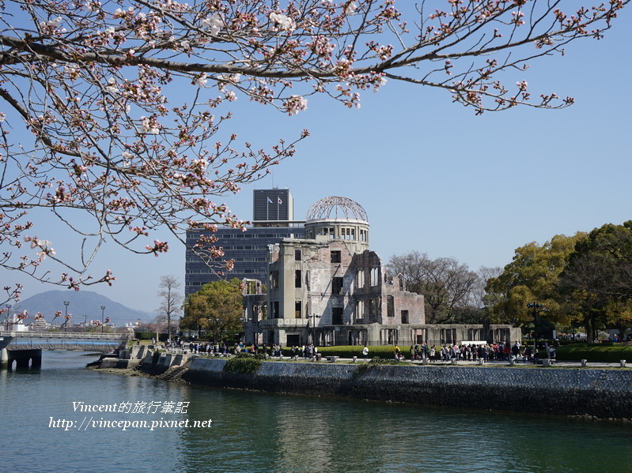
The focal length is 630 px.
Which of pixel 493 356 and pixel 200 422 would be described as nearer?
pixel 200 422

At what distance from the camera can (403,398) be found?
39309 millimetres

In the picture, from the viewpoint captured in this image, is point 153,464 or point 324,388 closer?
point 153,464

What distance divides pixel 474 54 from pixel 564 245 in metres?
57.1

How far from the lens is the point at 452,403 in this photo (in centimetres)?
3662

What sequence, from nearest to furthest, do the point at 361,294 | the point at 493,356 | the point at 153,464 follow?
the point at 153,464, the point at 493,356, the point at 361,294

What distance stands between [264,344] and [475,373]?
119 ft

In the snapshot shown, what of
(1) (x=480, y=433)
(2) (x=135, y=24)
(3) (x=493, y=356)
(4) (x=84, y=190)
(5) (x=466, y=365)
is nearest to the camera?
(2) (x=135, y=24)

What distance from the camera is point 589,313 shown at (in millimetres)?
52736

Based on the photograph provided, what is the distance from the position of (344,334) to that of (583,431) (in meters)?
39.1

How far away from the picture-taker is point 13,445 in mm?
26930

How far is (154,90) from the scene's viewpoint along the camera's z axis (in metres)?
11.0

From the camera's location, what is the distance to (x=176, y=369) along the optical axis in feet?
202

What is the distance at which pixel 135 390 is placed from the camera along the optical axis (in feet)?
166

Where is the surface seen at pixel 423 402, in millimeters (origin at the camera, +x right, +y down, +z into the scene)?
(6574, 10154, 38277)

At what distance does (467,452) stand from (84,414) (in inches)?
889

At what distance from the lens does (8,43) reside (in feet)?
29.2

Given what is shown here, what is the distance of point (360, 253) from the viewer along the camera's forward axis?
74.7 metres

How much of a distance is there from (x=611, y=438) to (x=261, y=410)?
19.5m

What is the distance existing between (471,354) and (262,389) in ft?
52.8

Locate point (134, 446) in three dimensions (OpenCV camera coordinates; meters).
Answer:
(-7.78, 9.00, 26.80)

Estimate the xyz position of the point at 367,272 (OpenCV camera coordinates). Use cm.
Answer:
(591, 419, 7206)

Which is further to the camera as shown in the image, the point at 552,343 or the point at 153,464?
the point at 552,343
